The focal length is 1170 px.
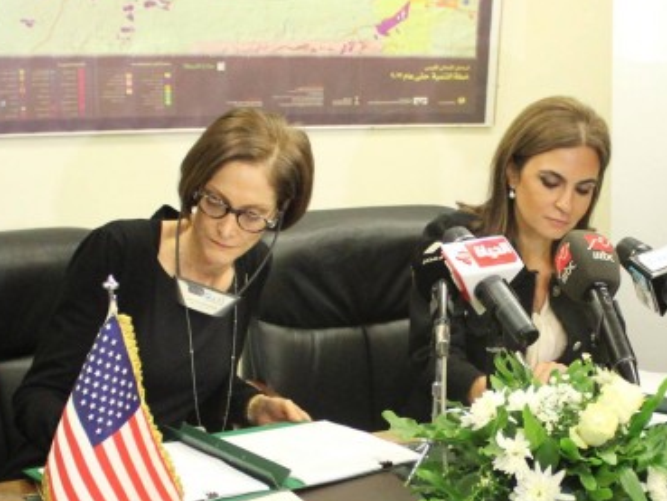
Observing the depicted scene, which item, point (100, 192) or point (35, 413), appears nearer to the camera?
point (35, 413)

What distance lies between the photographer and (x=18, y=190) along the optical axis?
298 centimetres

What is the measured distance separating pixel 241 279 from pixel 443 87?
128 centimetres

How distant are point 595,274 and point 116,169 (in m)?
1.52

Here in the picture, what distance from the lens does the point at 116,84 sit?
119 inches

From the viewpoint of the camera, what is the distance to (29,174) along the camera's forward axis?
299 cm

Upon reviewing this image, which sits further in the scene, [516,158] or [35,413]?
[516,158]

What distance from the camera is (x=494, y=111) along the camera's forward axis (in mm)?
3587

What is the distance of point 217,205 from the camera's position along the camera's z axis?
2.25 meters

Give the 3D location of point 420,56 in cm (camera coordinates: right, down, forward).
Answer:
(25, -57, 343)

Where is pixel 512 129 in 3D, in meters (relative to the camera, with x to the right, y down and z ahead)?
(0.40, -0.27, 2.64)

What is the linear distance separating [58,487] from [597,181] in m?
1.54

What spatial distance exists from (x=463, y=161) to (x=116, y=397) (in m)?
2.20

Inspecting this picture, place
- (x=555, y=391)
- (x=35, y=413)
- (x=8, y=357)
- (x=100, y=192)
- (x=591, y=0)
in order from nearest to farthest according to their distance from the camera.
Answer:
1. (x=555, y=391)
2. (x=35, y=413)
3. (x=8, y=357)
4. (x=100, y=192)
5. (x=591, y=0)

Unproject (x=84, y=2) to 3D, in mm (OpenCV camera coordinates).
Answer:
(-627, -623, 2932)

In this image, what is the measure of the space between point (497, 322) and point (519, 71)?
195 cm

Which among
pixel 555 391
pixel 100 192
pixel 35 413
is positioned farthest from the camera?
pixel 100 192

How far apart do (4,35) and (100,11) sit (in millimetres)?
250

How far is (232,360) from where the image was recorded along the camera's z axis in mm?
2406

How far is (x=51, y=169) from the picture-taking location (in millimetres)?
3008

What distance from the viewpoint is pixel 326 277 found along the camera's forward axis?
9.40 feet

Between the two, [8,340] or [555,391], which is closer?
[555,391]

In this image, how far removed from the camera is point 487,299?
1.81 m
